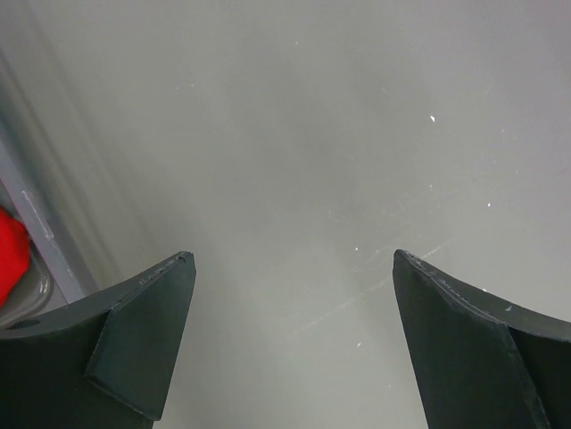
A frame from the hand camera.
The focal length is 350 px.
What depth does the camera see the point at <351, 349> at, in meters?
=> 0.340 m
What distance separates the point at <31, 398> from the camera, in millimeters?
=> 62 mm
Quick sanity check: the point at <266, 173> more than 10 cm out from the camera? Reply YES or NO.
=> YES
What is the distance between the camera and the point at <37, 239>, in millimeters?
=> 229 mm
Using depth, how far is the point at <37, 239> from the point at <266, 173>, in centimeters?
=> 19.0 cm
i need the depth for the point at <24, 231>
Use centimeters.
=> 29.0 cm
